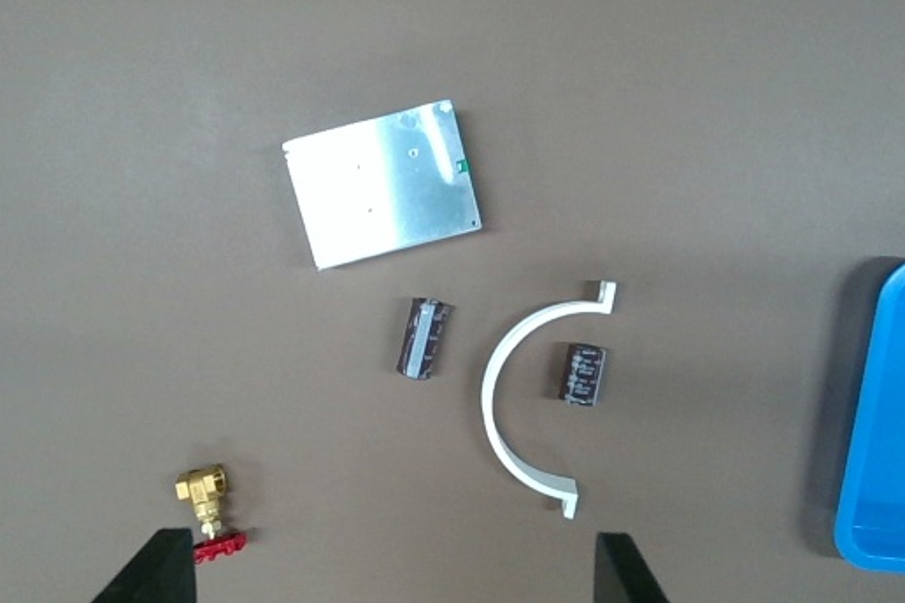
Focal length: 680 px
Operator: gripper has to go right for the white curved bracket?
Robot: Yes.
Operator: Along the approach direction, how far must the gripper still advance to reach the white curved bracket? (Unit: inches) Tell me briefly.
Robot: 15.4 in forward.
